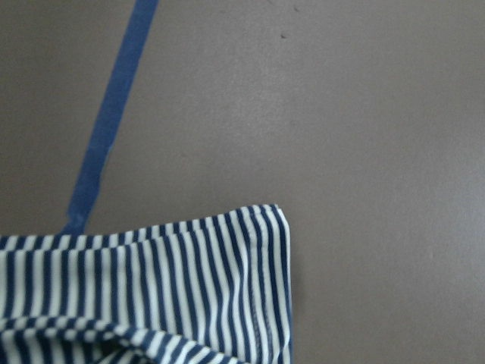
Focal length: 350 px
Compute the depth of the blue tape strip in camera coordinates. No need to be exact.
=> The distance from the camera to the blue tape strip is 150 millimetres.
